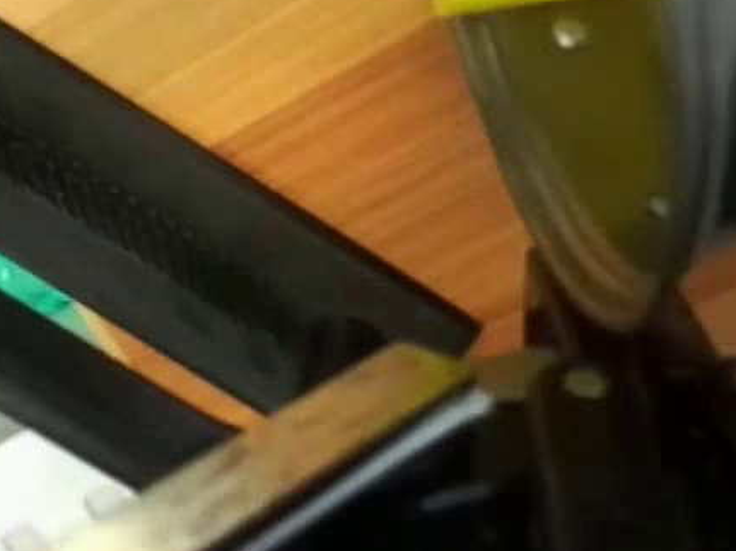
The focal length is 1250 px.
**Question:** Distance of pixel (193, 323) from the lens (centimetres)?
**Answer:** approx. 20.7 cm

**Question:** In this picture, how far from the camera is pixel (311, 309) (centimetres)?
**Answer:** approx. 21.0 cm

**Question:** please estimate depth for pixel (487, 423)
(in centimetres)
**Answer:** approx. 12.5 cm

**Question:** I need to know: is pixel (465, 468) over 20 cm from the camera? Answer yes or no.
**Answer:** no

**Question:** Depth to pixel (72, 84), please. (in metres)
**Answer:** approx. 0.200 m

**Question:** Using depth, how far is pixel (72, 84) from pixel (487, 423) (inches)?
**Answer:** approx. 4.2 in

